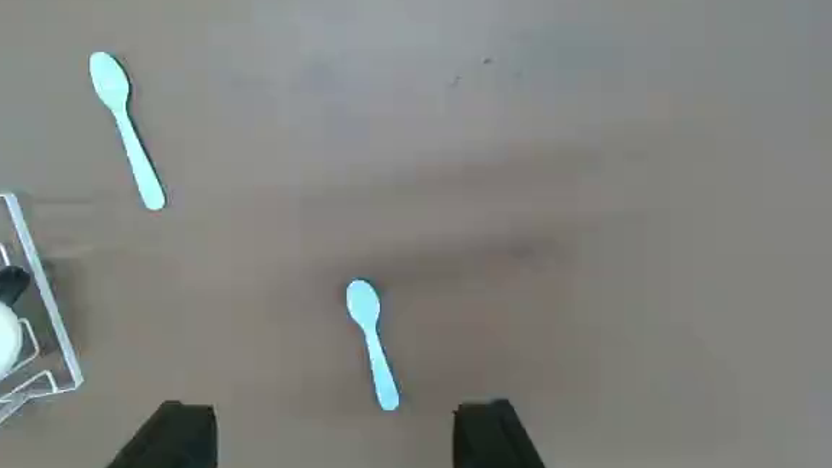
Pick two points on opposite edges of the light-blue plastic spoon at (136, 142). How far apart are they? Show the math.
Actual size ≈ 15.9 cm
Opposite edges: (97, 52), (163, 205)
Size in pixels = sqrt((163 - 97)^2 + (205 - 52)^2) = 167 px
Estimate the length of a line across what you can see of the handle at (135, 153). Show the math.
Actual size ≈ 10.3 cm
Opposite edges: (119, 111), (158, 209)
Size in pixels = sqrt((158 - 119)^2 + (209 - 111)^2) = 105 px
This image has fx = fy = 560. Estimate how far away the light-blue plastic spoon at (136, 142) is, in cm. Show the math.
Distance = focal length * actual size / size in pixels = 560 * 15.9 / 167 = 53.3 cm
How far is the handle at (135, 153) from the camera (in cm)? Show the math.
Distance = focal length * actual size / size in pixels = 560 * 10.3 / 105 = 54.9 cm
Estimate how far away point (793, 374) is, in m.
0.577
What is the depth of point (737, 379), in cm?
58.3
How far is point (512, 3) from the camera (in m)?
0.506
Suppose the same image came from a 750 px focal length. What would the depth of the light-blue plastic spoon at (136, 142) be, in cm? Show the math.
Distance = focal length * actual size / size in pixels = 750 * 15.9 / 167 = 71.4 cm
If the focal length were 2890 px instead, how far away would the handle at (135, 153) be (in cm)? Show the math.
Distance = focal length * actual size / size in pixels = 2890 * 10.3 / 105 = 283.5 cm
